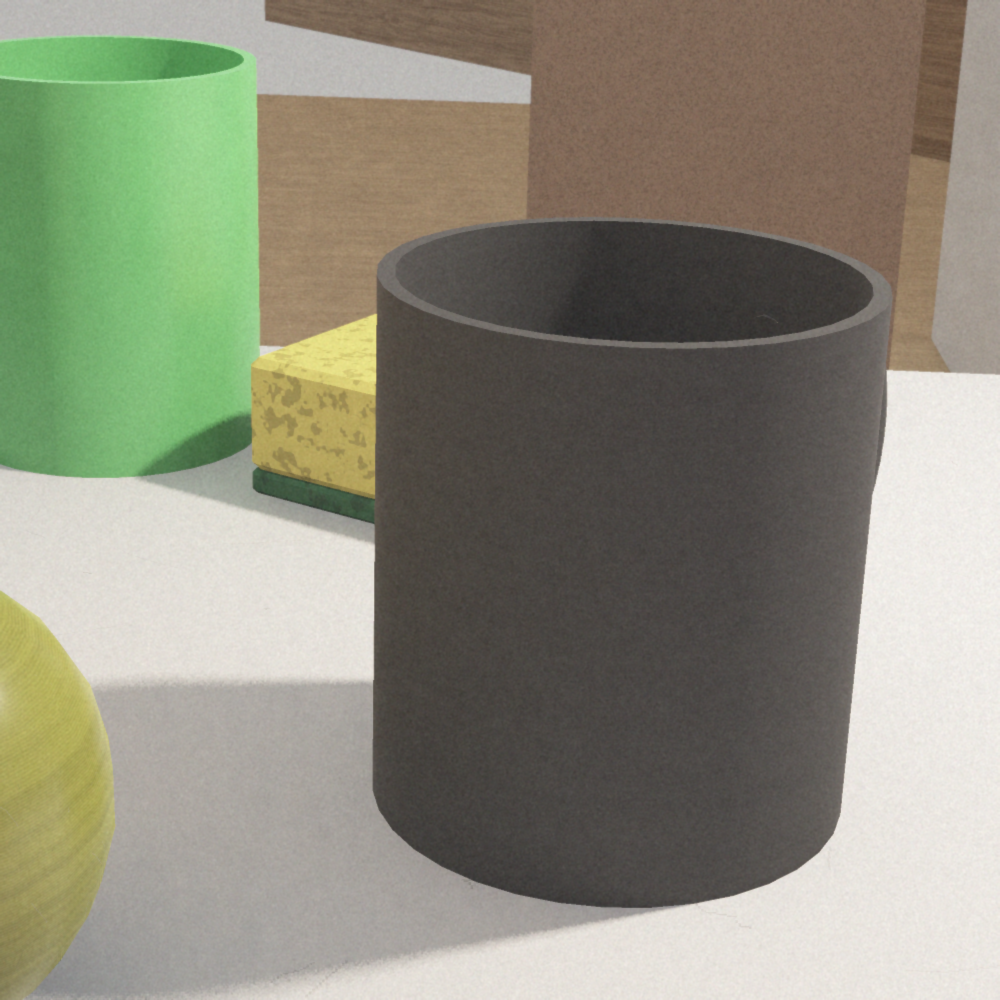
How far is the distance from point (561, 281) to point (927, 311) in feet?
9.247

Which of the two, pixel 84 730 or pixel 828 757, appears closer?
pixel 84 730

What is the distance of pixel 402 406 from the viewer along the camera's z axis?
0.326m

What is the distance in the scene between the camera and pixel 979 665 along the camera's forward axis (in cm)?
42.5

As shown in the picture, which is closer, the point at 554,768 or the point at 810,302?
the point at 554,768

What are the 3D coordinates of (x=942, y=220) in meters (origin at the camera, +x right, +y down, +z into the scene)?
(0.800, -0.505, 3.703)

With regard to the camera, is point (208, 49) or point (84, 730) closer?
point (84, 730)

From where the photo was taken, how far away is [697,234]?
0.374m

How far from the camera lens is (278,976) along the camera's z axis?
31.2 cm

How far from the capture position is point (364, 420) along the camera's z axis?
480 millimetres

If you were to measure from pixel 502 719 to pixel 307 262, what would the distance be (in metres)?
2.999

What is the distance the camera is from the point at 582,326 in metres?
0.383

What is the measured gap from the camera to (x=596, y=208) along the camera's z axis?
158.7 cm

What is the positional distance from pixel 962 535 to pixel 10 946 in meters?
0.290

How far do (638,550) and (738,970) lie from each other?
2.66 inches

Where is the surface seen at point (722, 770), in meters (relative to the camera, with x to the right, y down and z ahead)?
(0.036, 0.043, 0.328)

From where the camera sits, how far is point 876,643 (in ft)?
1.422
